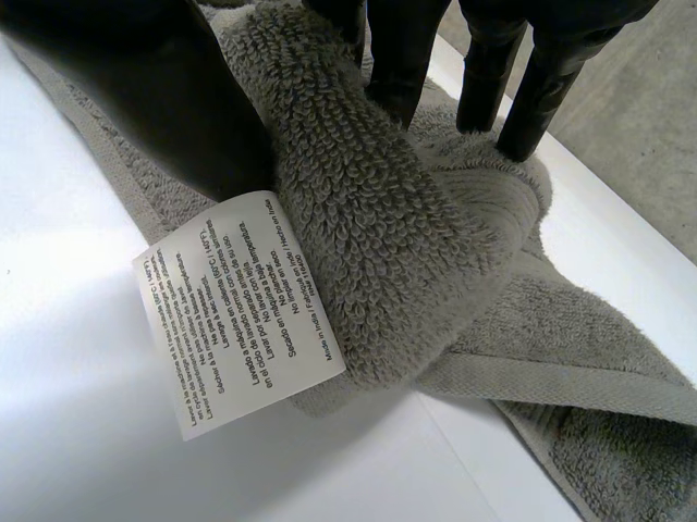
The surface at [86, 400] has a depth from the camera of 125mm.
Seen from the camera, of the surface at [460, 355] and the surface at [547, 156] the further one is the surface at [547, 156].
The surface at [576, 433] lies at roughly 182mm from the camera.
